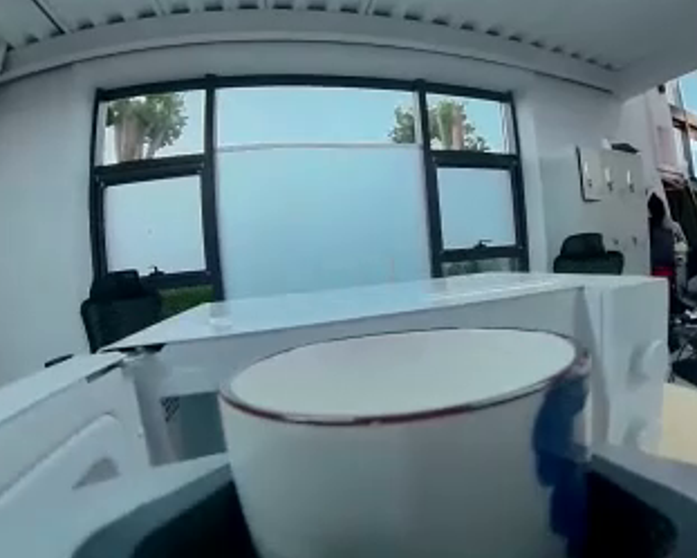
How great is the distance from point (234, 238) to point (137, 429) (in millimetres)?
2459

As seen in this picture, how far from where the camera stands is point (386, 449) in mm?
48

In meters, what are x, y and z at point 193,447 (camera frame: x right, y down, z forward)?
(-0.104, 0.109, 0.203)

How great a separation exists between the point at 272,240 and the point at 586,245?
2.181 meters

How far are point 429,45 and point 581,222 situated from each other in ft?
5.862

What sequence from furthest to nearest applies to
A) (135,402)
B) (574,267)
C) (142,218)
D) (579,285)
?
(142,218) → (574,267) → (579,285) → (135,402)

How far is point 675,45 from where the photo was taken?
180.9cm

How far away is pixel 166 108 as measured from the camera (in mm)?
2379

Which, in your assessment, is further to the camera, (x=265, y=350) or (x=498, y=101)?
(x=498, y=101)

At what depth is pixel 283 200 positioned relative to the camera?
2.523 m

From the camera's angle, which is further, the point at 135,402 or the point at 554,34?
the point at 554,34

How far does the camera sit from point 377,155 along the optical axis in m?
2.624

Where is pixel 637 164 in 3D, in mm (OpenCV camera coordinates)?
(2444, -1027, 2204)

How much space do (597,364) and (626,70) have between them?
4.002m

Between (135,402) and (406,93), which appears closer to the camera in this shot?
(135,402)

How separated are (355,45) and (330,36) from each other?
0.739 feet

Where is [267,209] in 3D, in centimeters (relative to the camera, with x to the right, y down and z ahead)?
(-60.5, -51.7, 250.7)

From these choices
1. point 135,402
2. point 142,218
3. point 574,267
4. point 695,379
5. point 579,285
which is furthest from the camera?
point 142,218

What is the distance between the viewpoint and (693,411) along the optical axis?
356mm

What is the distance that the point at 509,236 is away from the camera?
2.791m

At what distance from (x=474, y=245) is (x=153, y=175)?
2615 millimetres

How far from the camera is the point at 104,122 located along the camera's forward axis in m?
2.302

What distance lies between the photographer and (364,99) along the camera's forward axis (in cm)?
260.3
